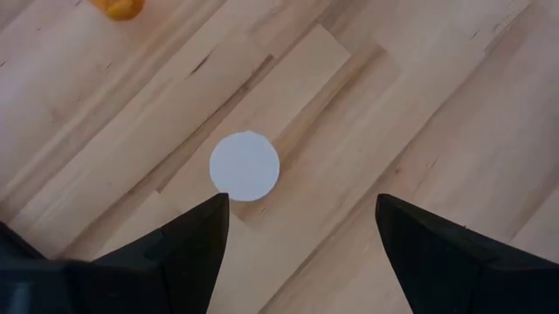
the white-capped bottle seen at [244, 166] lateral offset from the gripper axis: Left: 3.4 cm
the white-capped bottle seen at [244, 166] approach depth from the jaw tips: 7.5 cm
